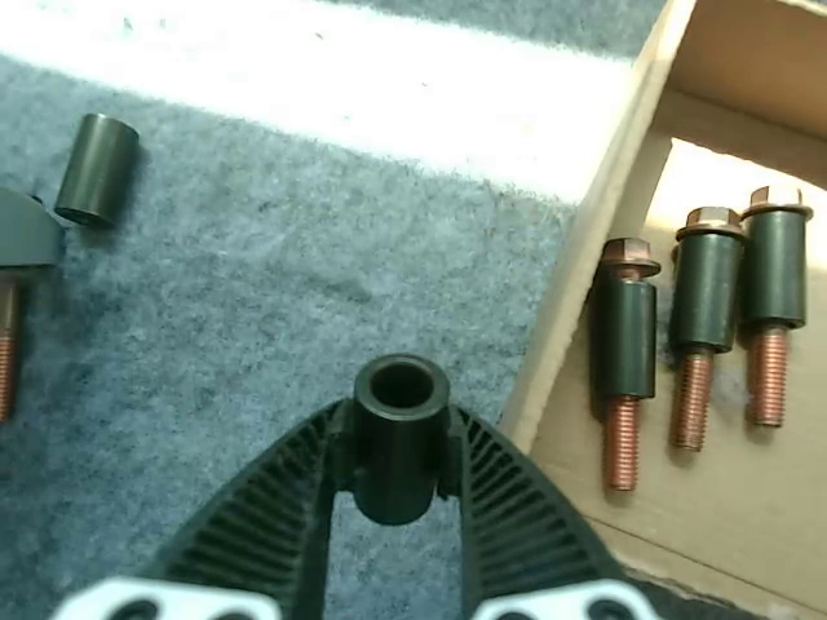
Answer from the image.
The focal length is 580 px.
- will need to grip the sleeve at 401,433, how wide is it
- 25 millimetres
- The sleeve at 401,433 — how long is it?
- 38 millimetres
- How far away from the viewer does the sleeve at 401,433 sit?
- 113 millimetres
